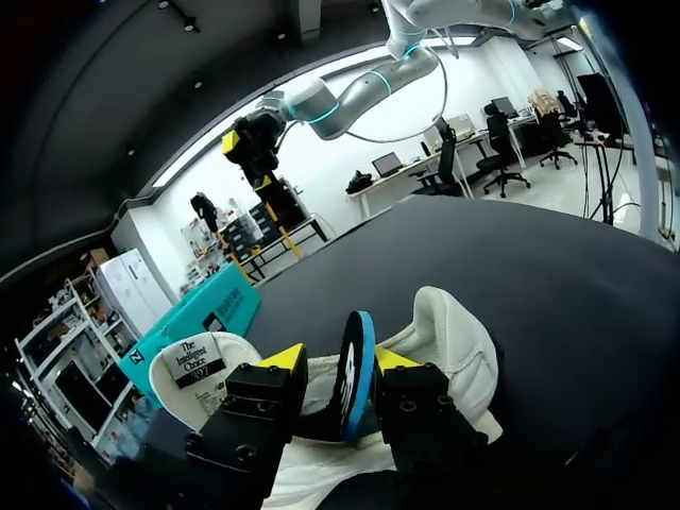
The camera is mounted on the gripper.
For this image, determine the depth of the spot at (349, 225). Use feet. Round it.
10

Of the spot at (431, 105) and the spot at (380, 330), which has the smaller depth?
spot at (380, 330)

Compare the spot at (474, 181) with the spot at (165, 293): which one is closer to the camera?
spot at (165, 293)

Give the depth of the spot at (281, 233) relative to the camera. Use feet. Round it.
9

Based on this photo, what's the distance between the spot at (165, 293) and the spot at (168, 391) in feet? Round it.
11

